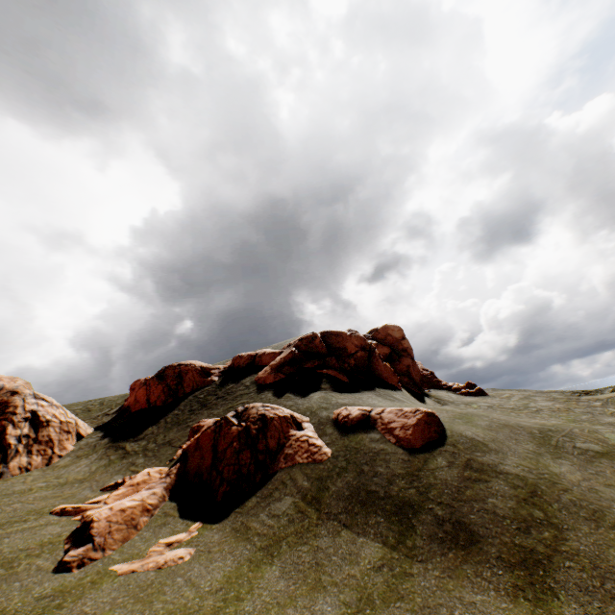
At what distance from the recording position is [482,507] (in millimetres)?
9375

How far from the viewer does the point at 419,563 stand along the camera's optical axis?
816 cm

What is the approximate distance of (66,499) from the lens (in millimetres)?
13703

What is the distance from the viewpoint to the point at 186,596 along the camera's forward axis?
7836mm

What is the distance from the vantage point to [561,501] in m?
9.49

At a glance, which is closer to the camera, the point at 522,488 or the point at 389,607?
the point at 389,607

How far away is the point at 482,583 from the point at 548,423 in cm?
1359

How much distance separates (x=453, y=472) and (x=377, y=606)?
533 centimetres

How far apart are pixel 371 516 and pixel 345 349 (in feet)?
50.3

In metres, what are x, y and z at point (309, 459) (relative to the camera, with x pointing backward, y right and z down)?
(-13.12, 0.10, 6.50)

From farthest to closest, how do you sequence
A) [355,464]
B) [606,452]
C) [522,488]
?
1. [606,452]
2. [355,464]
3. [522,488]

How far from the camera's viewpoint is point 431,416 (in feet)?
44.9

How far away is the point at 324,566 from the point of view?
27.7 feet

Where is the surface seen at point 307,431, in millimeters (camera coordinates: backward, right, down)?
(-14844, 23, 6007)

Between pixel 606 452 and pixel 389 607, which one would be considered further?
pixel 606 452

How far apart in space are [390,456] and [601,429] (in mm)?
12519

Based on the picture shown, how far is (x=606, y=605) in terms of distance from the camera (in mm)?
6523

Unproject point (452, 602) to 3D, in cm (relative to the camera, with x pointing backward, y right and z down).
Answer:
(-703, 331, 673)

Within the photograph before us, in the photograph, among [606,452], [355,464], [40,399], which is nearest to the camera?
[355,464]

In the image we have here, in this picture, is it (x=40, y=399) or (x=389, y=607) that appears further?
(x=40, y=399)

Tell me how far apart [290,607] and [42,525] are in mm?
10297

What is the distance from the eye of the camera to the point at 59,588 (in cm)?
816

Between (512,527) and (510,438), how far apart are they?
20.0 ft
